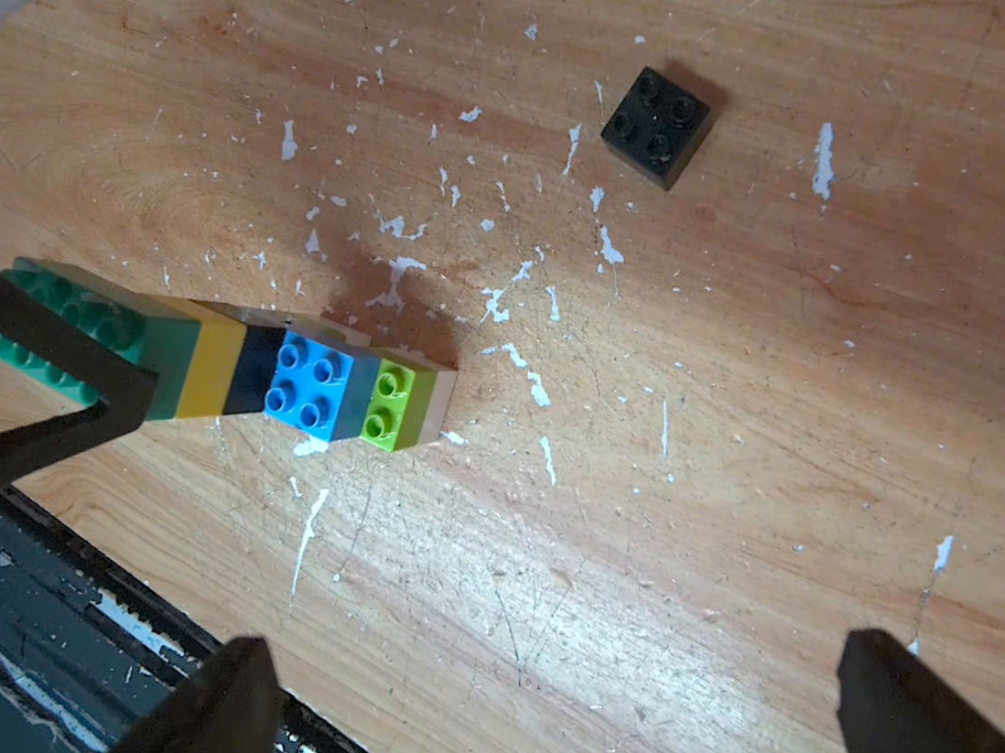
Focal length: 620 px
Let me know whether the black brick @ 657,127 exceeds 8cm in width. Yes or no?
no
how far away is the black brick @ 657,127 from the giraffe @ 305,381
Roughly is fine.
16cm
